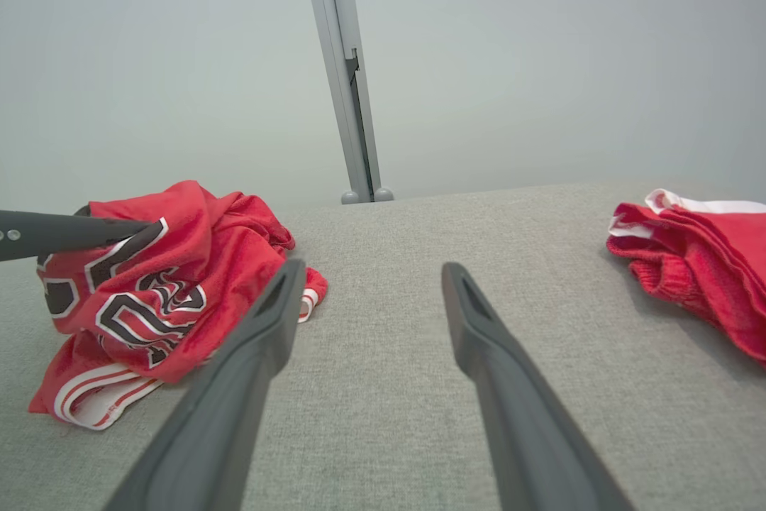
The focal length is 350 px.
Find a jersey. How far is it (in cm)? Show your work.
Pixel: (158, 284)
Endpoints: (35, 412), (218, 197)
Span in the image = √((218 − 35)² + (412 − 197)²) = 282 px
Real span ≈ 17.5 cm
Distance = focal length × real span ÷ span in the image = 350 × 17.5 ÷ 282 = 21.7 cm
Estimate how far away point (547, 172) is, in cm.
65.1
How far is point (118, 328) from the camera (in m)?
0.187
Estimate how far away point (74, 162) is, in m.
0.733
